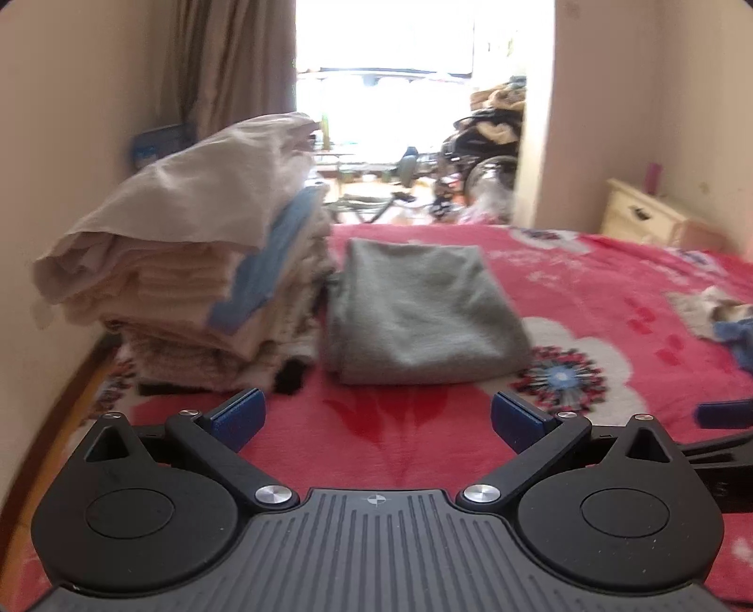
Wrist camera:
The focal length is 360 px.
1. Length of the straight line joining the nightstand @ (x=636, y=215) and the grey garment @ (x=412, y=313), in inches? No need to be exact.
About 57 inches.
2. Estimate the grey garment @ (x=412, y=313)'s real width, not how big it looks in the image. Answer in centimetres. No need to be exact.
About 22 centimetres.
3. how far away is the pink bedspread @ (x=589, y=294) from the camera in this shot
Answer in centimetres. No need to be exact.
About 55 centimetres.
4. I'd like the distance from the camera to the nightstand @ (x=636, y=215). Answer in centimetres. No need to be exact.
About 123 centimetres.
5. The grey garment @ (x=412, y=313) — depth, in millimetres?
About 425 millimetres.
